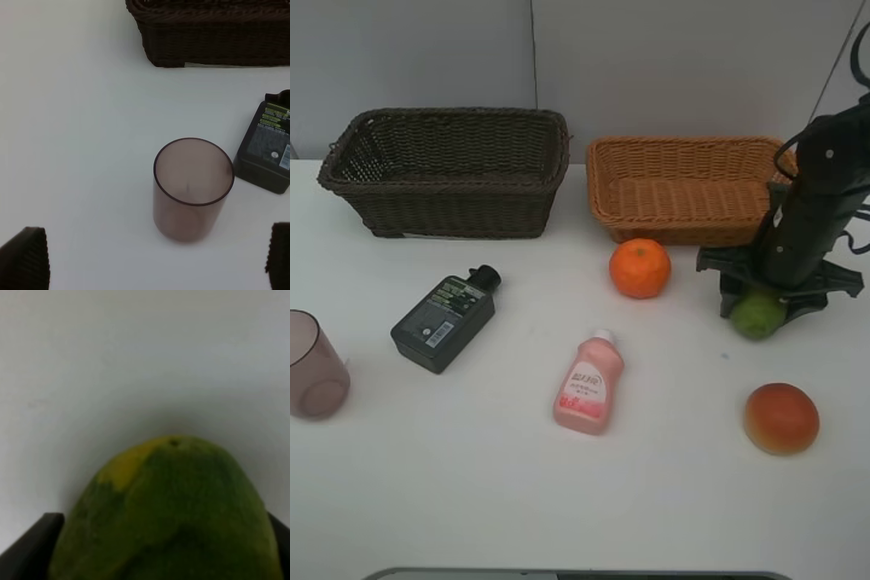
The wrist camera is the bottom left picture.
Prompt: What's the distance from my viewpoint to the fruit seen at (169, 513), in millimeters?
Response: 85 mm

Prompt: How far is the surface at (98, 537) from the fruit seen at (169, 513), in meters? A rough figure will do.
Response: 0.02 m

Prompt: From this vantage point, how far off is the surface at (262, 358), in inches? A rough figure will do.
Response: 5 in

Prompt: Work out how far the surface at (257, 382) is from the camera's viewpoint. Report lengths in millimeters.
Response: 129 mm

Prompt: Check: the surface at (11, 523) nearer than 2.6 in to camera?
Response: no

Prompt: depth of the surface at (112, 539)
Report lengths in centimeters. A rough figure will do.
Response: 8 cm

